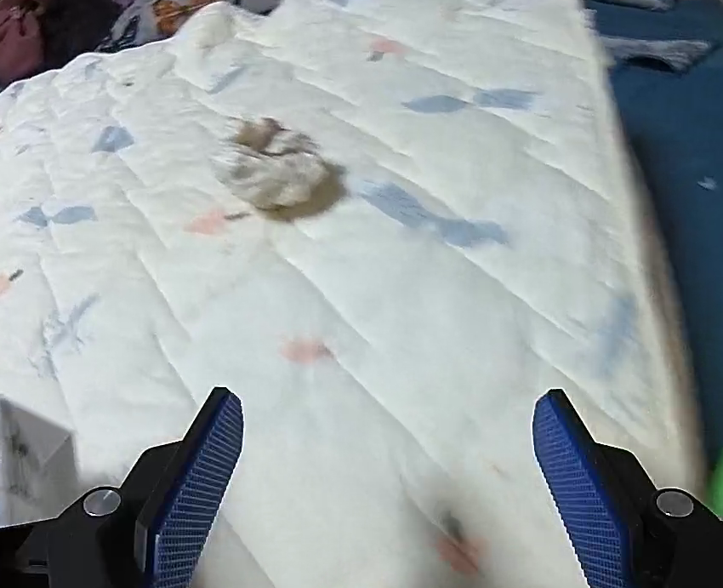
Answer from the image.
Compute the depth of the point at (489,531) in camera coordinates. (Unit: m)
Approx. 0.171 m.

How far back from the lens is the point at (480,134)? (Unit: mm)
Approx. 301 mm.

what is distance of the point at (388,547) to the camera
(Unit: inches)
Approx. 6.9 in.

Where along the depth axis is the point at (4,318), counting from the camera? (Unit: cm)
Approx. 29.8 cm.

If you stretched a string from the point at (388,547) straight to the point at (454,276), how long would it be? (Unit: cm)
Approx. 12.5 cm.

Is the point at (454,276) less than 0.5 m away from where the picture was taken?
Yes.

